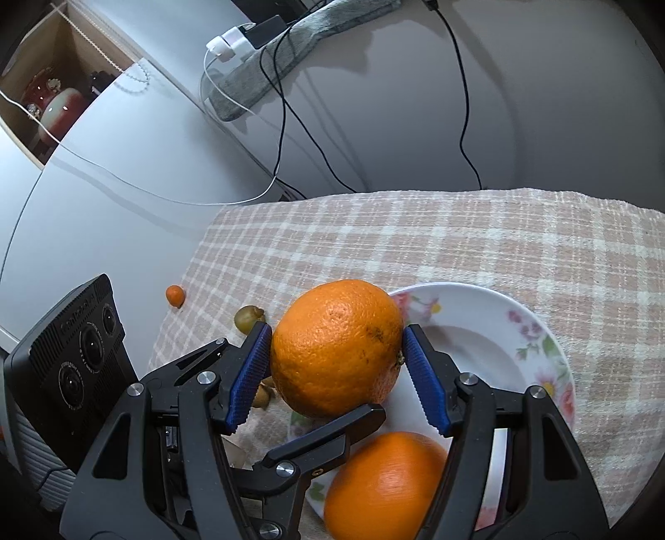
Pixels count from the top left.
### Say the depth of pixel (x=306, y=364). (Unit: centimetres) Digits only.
9.0

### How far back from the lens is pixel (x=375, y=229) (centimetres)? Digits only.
24.3

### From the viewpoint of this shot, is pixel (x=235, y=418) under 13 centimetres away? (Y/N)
Y

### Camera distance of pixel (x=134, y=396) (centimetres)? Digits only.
5.4

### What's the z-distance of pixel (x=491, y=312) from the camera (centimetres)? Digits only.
12.4

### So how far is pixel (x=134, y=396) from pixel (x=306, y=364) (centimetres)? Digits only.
6.5

